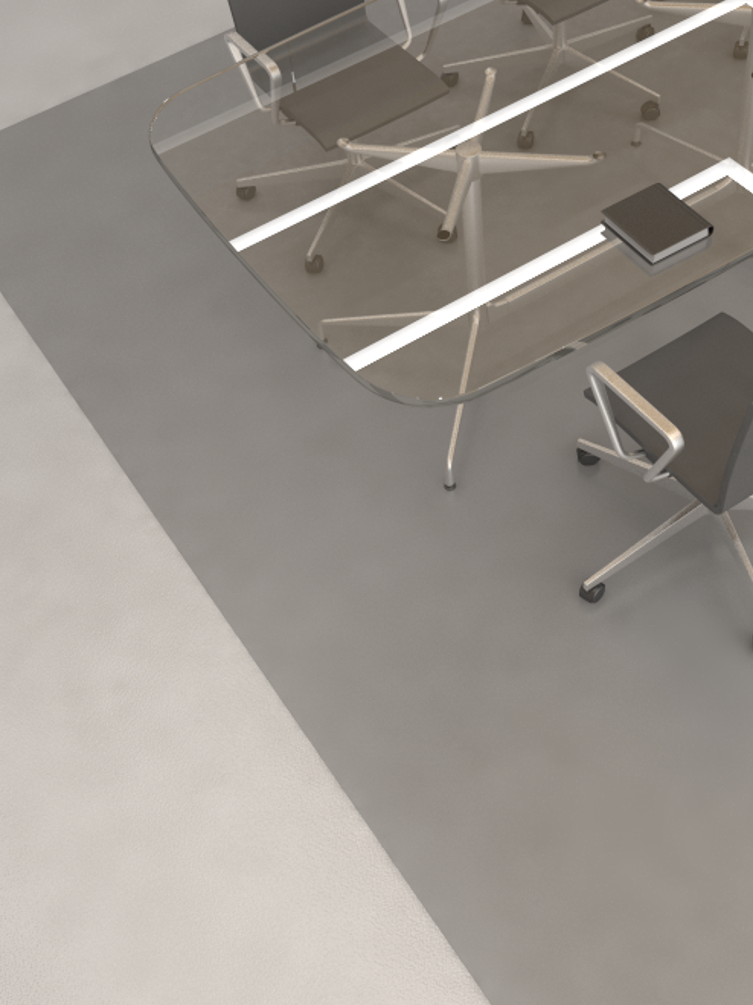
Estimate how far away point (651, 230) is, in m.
2.897
